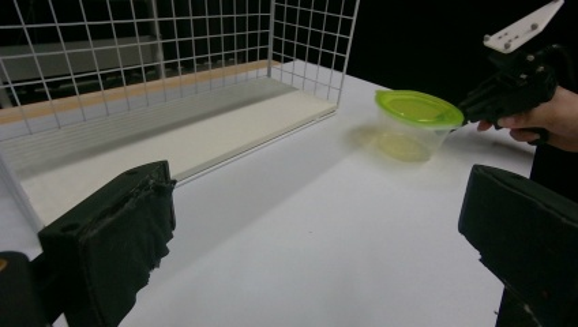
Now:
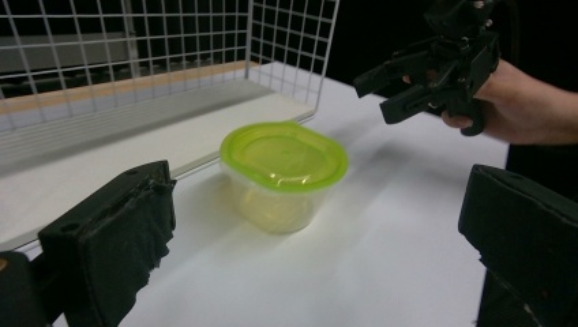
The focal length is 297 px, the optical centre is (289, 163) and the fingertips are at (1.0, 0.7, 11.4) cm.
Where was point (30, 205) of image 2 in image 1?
[76, 194]
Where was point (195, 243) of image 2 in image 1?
[212, 239]
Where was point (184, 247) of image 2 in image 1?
[201, 243]
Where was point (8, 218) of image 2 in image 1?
[59, 206]
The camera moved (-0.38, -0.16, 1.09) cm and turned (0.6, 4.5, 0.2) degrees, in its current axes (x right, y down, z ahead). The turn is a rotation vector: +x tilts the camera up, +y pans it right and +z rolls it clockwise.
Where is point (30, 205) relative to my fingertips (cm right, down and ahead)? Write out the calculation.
Match in image 1: (76, 194)
Lens distortion: small
With the camera's turn undone = (76, 194) rotated by (-0.6, -4.5, -0.2) degrees = (38, 200)
Shift in x = 38 - 30 = 8 px, too small to triangulate
Depth ≈ 22.3 cm
Right of the camera ≈ -19.6 cm
Down from the camera ≈ 3.1 cm
Offset = (right, down, depth) - fingertips = (-19.6, 3.1, 22.3) - (1.0, 0.7, 11.4) = (-20.6, 2.4, 10.9) cm
Between the fingers? no
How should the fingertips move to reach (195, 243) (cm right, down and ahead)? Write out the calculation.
Match in image 1: (212, 239)
Lens distortion: small
With the camera's turn undone = (212, 239) rotated by (-0.6, -4.5, -0.2) degrees = (187, 245)
Shift in x = 187 - 195 = -8 px, too small to triangulate
Depth ≈ 23.5 cm
Right of the camera = (x - centre x) · depth / focal length = (195 - 289) · 23.5 / 297 = -7.4 cm
Down from the camera = (y - centre y) · depth / focal length = (243 - 163) · 23.5 / 297 = 6.3 cm
Offset = (right, down, depth) - fingertips = (-7.4, 6.3, 23.5) - (1.0, 0.7, 11.4) = (-8.4, 5.6, 12.1) cm
Between the fingers? no
